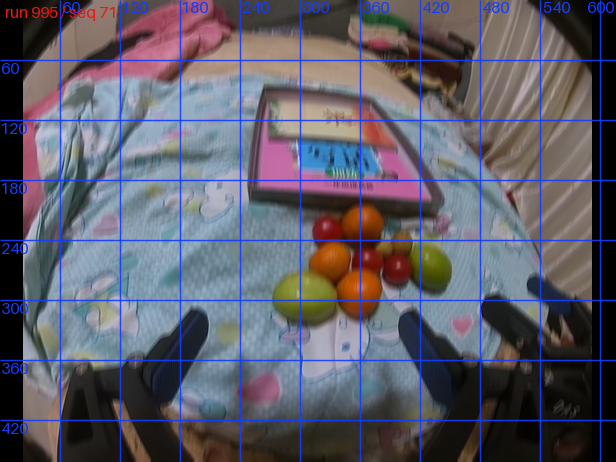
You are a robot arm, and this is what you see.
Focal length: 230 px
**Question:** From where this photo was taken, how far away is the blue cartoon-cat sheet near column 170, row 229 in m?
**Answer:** ~0.193m.

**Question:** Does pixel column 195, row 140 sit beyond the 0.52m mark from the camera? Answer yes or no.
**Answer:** No.

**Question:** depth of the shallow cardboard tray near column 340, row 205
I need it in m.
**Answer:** ~0.222m.

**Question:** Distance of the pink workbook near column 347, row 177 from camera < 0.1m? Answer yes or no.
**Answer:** No.

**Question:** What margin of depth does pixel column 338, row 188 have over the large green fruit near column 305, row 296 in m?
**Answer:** ~0.095m.

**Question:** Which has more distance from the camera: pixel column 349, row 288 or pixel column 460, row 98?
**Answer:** Pixel column 460, row 98.

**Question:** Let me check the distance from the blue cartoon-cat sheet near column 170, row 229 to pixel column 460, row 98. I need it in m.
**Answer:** ~2.012m.

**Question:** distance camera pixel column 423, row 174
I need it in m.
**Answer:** ~0.280m.

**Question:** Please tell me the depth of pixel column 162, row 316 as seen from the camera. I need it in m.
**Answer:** ~0.144m.

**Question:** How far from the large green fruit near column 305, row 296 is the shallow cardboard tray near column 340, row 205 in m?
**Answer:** ~0.101m.

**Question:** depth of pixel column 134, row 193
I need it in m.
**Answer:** ~0.192m.

